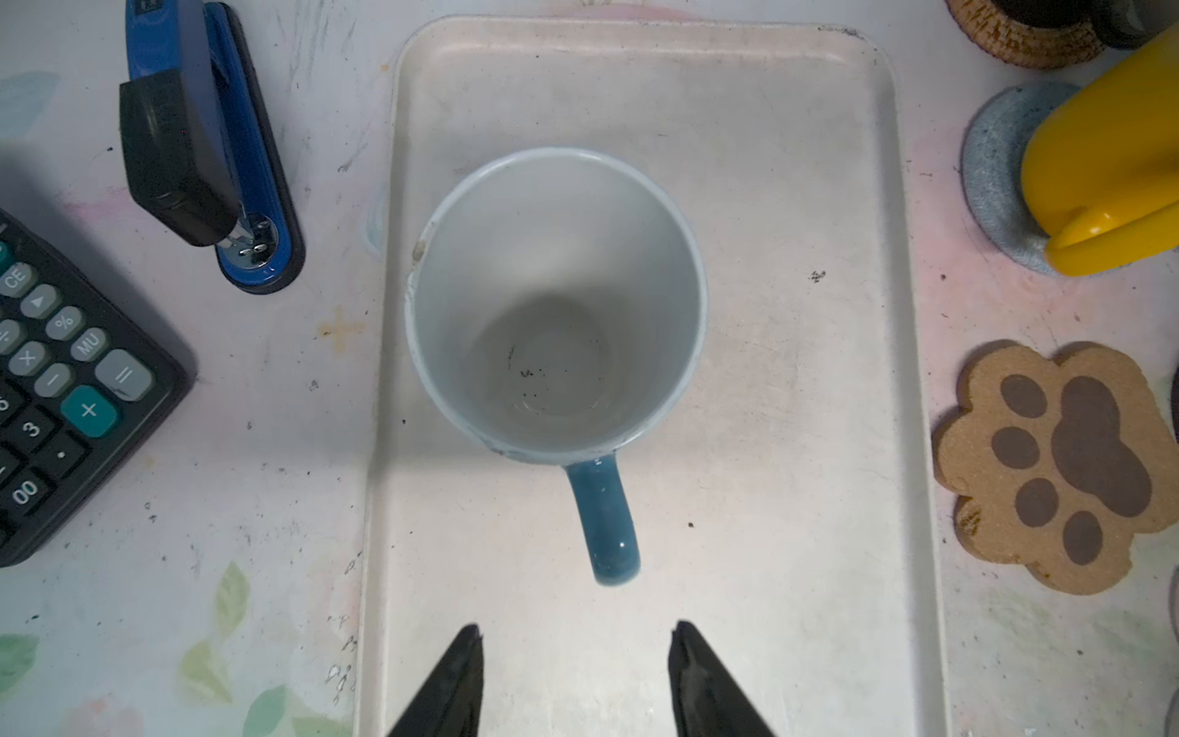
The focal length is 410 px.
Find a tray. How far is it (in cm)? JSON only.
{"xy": [797, 447], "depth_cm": 21.2}
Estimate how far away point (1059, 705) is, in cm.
20.3
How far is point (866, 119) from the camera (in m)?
0.232
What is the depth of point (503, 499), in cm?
20.7
